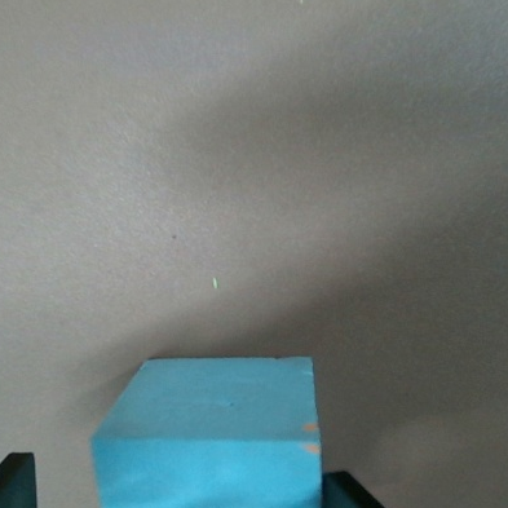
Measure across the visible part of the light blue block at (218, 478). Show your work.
Actual size: about 6.0 cm
Opposite edges: (97, 478), (321, 478)
Size in the image = 321 - 97 = 224 px
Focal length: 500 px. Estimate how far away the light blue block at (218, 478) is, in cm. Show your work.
Depth = focal length * actual size / size in the image = 500 * 6.0 / 224 = 13.4 cm
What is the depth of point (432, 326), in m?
0.173
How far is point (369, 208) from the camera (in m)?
0.166
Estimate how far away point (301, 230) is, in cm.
17.1
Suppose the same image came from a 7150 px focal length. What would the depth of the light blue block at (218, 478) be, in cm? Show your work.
Depth = focal length * actual size / size in the image = 7150 * 6.0 / 224 = 191.5 cm
